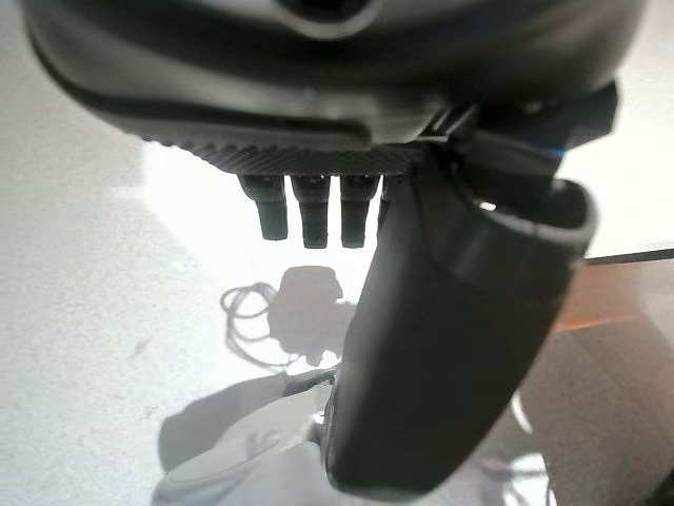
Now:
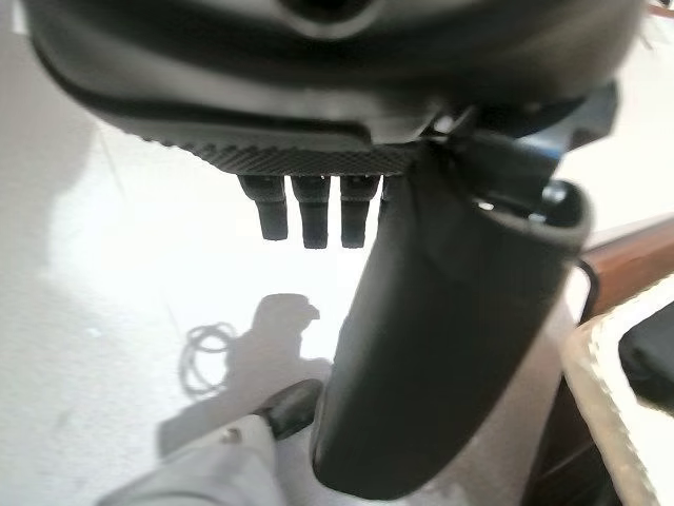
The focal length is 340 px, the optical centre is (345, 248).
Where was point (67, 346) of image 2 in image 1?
[150, 276]
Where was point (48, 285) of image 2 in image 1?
[137, 213]
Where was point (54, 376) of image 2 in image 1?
[136, 304]
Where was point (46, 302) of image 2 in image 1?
[134, 229]
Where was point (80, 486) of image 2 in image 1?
[151, 415]
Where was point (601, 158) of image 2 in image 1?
out of view
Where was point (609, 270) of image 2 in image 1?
out of view
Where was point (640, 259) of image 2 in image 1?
out of view
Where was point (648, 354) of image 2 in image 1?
out of view
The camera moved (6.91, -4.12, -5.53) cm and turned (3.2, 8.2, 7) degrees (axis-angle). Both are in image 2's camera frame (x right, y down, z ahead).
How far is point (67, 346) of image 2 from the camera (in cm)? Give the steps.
In image 1: (150, 276)
Lens distortion: small
Without the rotation = (150, 276) rotated by (-3.2, -8.2, -7) degrees = (84, 328)
Parallax in y = 328 - 346 = -18 px
Pixels from centre = 328 - 248 = 80 px
Depth = (focal length · move down - pixels from centre · move ahead) / parallax = (340 · (-4.12) - 80 · (-5.53)) / (-18) = (-1400.8 - (-442.4)) / (-18) = -958.4 / (-18) = 53.2 cm
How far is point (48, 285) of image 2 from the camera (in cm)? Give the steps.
In image 1: (137, 213)
Lens distortion: small
Without the rotation = (137, 213) rotated by (-3.2, -8.2, -7) degrees = (62, 261)
Parallax in y = 261 - 285 = -24 px
Pixels from centre = 261 - 248 = 13 px
Depth = (focal length · move down - pixels from centre · move ahead) / parallax = (340 · (-4.12) - 13 · (-5.53)) / (-24) = (-1400.8 - (-71.89)) / (-24) = -1328.91 / (-24) = 55.4 cm
